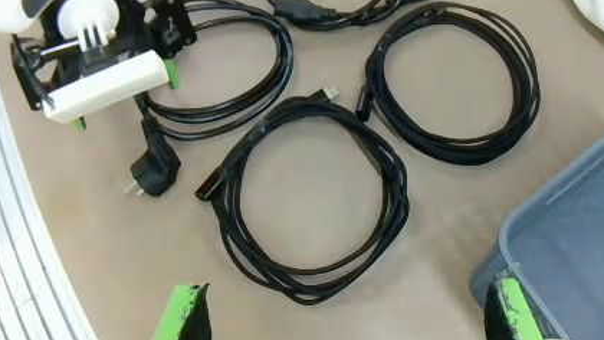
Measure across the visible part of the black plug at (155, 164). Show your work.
Physical size ~ 5.4 cm
Edges: (149, 194), (163, 133)
Apparent size = sqrt((163 - 149)**2 + (194 - 133)**2) = 63 px
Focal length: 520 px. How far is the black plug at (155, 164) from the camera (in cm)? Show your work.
Depth = focal length * physical size / apparent size = 520 * 5.4 / 63 = 44.6 cm
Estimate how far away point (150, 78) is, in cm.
28.7
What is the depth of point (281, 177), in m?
0.451
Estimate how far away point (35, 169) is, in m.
0.452
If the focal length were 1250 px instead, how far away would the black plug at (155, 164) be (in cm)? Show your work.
Depth = focal length * physical size / apparent size = 1250 * 5.4 / 63 = 107.1 cm
